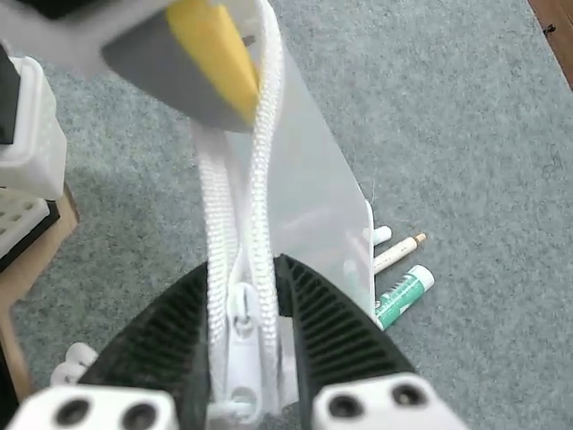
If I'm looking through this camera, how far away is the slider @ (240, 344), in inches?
4.4 inches.
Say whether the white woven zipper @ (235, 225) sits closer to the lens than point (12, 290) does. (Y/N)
Y.
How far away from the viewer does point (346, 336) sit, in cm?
9.6 centimeters.
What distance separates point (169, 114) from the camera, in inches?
11.5 inches.
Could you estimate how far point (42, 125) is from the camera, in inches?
7.1 inches.
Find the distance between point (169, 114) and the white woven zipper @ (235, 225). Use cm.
19.7 centimeters.
